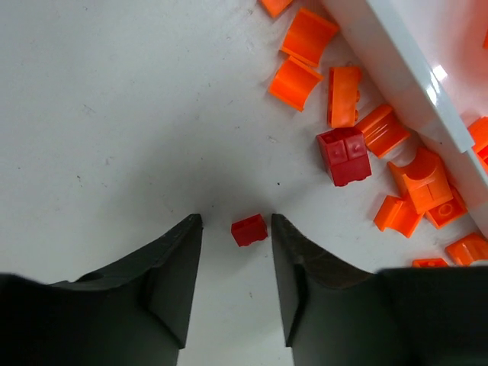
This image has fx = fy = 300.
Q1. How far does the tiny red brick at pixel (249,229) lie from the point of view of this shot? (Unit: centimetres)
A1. 14.5

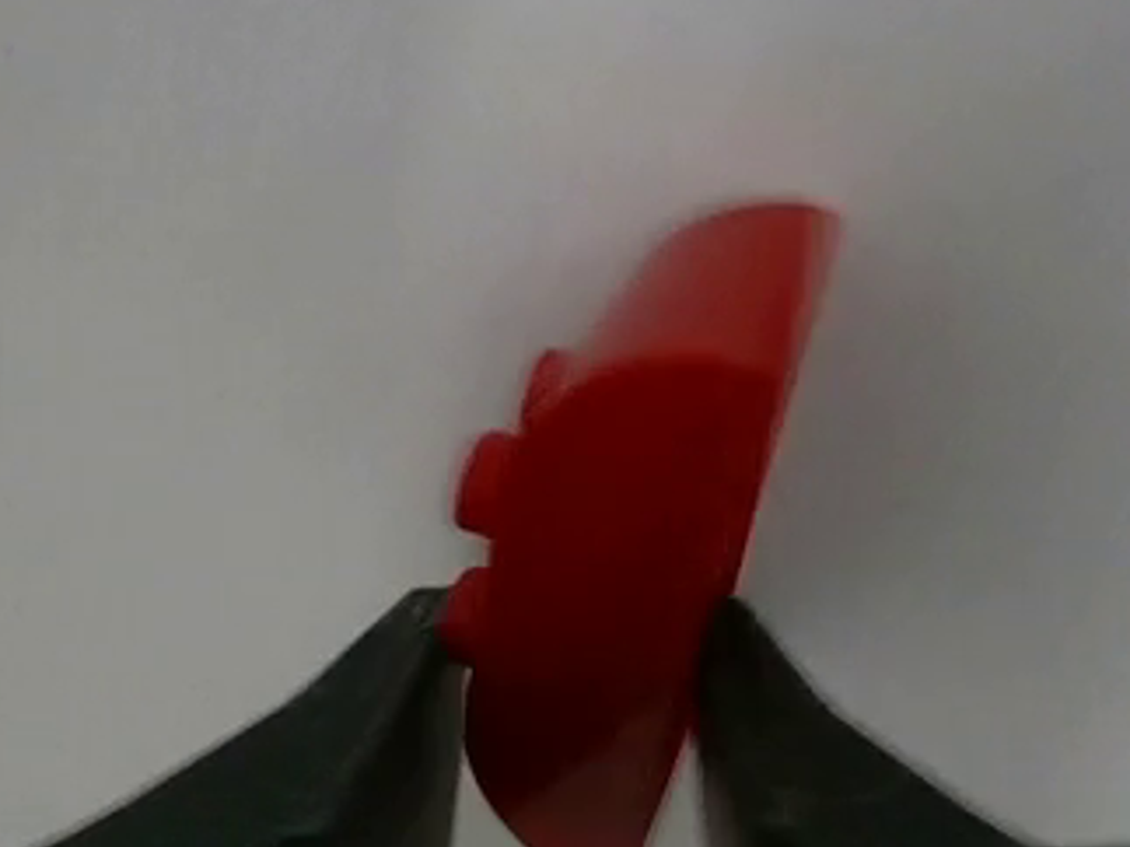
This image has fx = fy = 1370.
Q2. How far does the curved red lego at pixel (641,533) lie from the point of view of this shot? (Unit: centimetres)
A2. 11.3

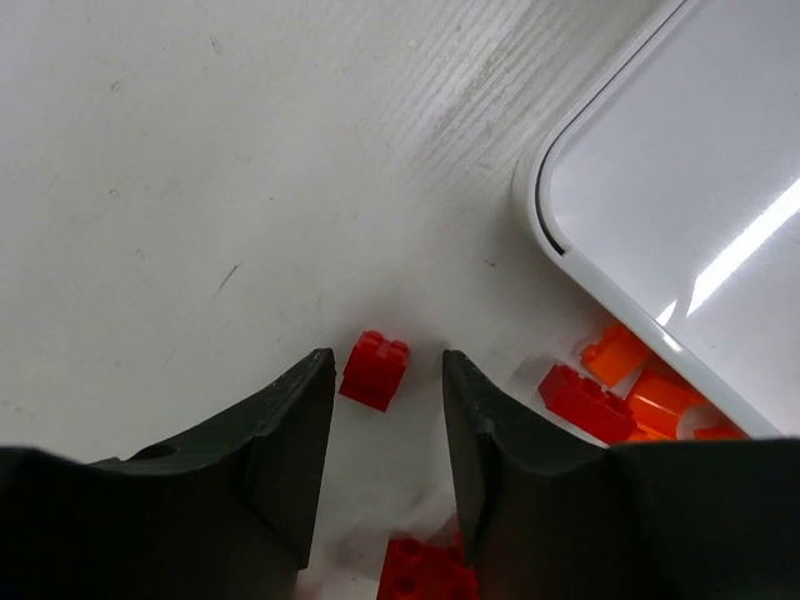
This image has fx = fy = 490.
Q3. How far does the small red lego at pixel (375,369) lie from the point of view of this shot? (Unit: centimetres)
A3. 14.1

